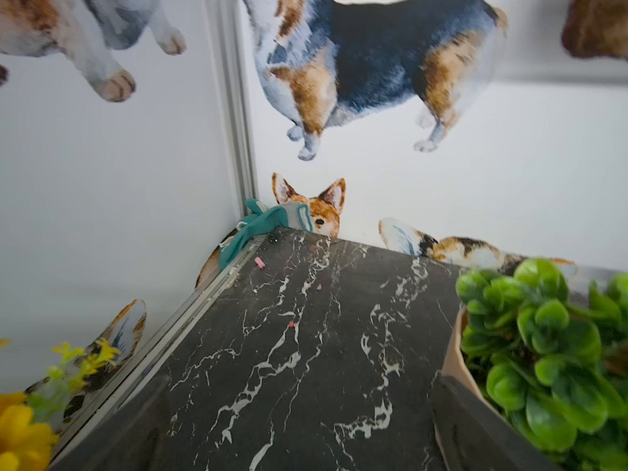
> Before grasping the teal cloth at 264,219, should you move the gripper right? Reply YES or NO.
NO
> How far forward until the jaws are level with the teal cloth at 264,219, in m? Leave out the unit.
0.407
